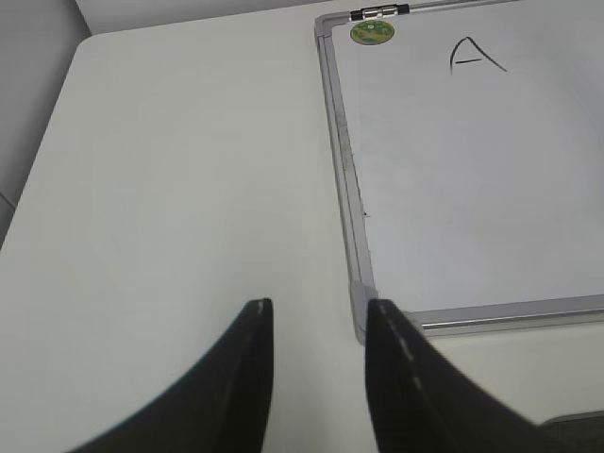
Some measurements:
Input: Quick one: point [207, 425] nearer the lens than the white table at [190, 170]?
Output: yes
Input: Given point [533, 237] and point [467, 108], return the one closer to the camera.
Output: point [533, 237]
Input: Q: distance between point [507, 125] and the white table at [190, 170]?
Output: approx. 32.5 cm
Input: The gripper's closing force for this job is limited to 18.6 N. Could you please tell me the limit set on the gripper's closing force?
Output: 18.6 N
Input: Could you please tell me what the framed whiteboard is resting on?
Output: A white table
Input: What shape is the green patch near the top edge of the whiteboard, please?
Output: The green patch is roughly oval.
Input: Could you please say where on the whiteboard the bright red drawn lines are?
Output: The lines are black, near the board's top.
